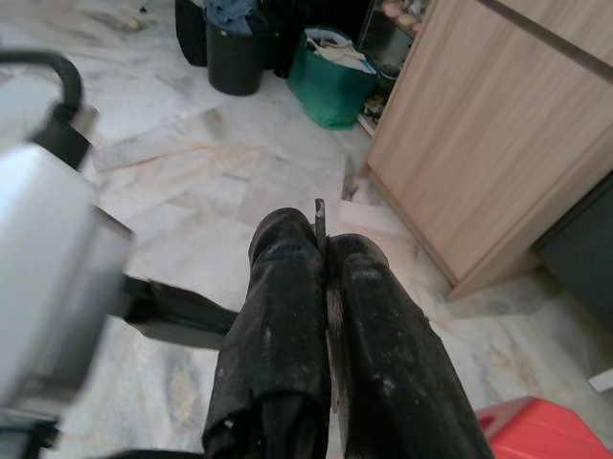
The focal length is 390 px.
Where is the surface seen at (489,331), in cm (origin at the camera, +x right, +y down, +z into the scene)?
(55.4, 31.4, 116.5)

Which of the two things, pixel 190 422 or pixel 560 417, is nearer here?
pixel 560 417

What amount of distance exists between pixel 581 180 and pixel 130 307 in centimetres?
102.0

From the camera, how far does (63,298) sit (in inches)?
3.57

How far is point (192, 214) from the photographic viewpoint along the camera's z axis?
3.891ft

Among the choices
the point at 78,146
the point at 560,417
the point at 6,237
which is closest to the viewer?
the point at 6,237

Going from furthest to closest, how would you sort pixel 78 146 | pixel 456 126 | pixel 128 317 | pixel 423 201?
pixel 423 201, pixel 456 126, pixel 128 317, pixel 78 146

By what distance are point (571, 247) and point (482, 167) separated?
31.1 centimetres

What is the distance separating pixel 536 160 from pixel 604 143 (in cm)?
12.6

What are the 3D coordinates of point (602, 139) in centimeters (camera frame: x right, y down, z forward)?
(59.3, -17.8, 77.0)

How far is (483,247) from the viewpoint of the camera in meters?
1.050

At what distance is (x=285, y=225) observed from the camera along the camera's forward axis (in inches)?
3.63

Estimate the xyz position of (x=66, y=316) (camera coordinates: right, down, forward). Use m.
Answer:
(-0.059, 0.022, 0.094)

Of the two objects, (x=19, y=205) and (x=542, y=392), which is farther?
(x=542, y=392)

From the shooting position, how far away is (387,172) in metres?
1.340

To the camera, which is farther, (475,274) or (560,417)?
(475,274)

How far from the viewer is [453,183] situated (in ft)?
3.595

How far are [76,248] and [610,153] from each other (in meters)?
1.036

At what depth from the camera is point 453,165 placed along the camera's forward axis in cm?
108.4

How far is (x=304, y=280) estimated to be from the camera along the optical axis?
68 millimetres

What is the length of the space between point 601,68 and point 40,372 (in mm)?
966

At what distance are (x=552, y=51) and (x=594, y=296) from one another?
2.003 ft

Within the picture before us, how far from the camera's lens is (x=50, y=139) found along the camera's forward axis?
0.114 m
